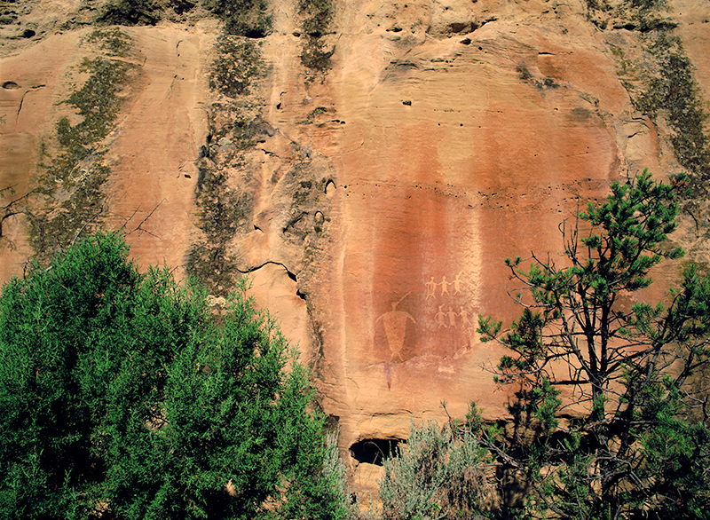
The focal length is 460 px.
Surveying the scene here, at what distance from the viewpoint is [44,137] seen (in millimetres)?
6758

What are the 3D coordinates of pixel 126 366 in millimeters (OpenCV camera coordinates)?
(-2710, 1268, 5461)

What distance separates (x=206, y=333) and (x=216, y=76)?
3.96m

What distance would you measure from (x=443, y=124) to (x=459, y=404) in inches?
155

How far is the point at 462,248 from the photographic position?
21.3 feet

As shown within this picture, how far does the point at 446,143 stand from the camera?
6566 mm

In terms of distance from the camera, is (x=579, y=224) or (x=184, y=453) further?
(x=579, y=224)

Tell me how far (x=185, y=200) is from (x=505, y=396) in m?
5.36

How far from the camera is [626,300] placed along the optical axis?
6250 mm

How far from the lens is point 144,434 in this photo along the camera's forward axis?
5.27 m

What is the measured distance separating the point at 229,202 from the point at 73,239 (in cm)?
232

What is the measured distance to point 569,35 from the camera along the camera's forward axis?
6672mm

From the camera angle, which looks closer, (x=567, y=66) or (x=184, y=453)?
(x=184, y=453)

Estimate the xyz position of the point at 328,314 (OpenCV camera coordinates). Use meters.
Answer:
(-0.37, 0.77, 6.53)

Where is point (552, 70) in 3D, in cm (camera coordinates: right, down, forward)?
(282, -271, 658)

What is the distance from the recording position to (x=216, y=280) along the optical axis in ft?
22.0

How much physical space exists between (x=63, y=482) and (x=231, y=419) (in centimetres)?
202

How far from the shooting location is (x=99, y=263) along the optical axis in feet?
19.7

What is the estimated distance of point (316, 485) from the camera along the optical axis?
566 cm

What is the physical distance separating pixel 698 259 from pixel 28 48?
10.2 m
